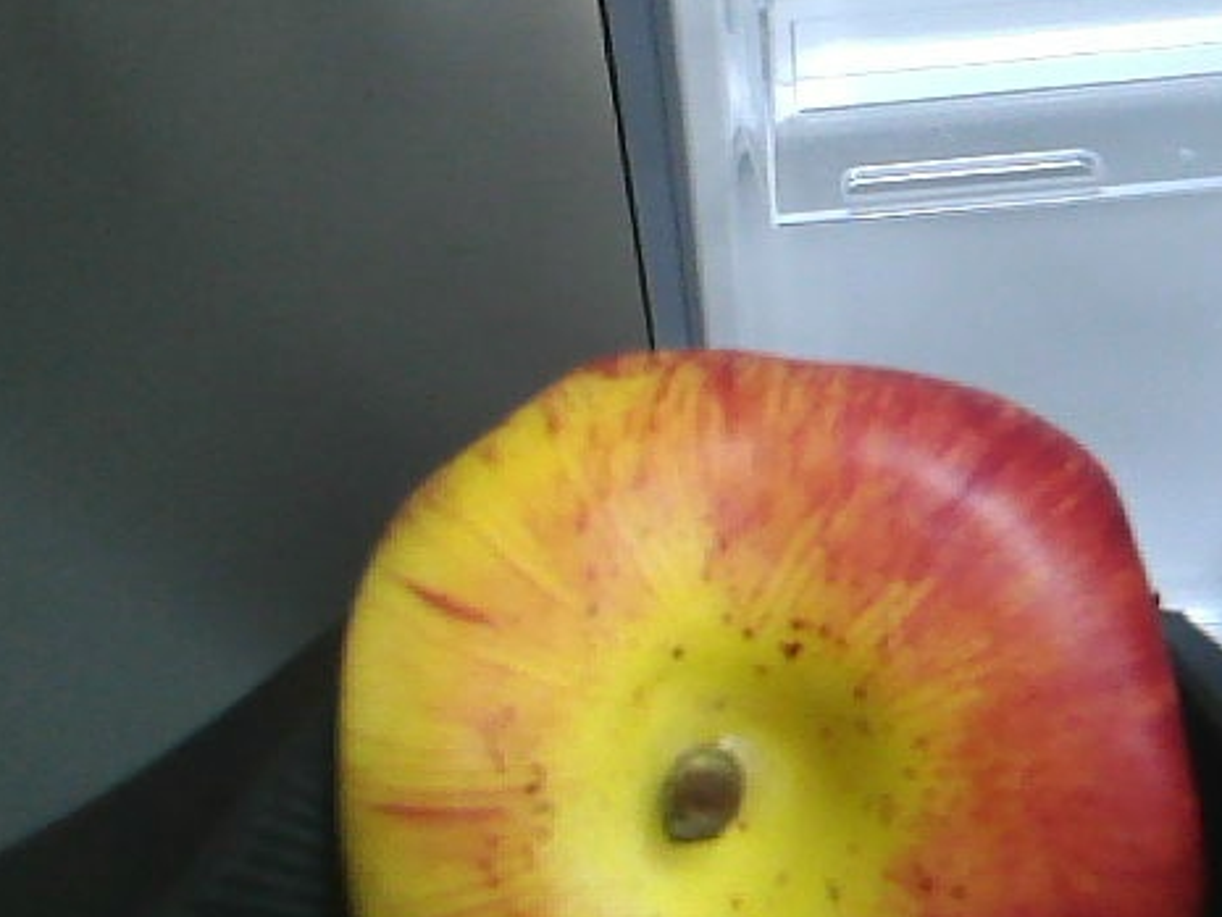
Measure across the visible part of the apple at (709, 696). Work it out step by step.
Real span ≈ 5.9 cm
Opposite edges: (342, 696), (1176, 696)
Span in the image = 1176 − 342 = 834 px
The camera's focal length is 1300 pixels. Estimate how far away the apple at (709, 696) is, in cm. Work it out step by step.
Distance = focal length × real span / span in the image = 1300 × 5.9 / 834 = 9.2 cm
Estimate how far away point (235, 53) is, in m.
2.523
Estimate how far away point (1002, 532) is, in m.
0.094
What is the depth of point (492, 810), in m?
0.088
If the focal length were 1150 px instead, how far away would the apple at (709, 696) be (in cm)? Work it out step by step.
Distance = focal length × real span / span in the image = 1150 × 5.9 / 834 = 8.1 cm
